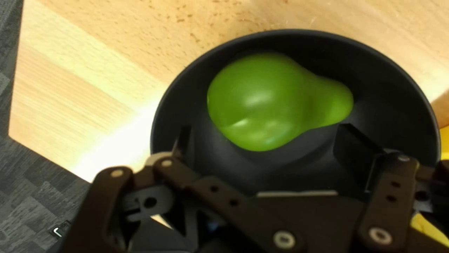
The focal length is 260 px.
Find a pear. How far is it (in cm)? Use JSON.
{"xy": [273, 102], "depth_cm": 13.1}
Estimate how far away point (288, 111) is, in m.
0.133
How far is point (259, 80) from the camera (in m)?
0.131
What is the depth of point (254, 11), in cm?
17.9
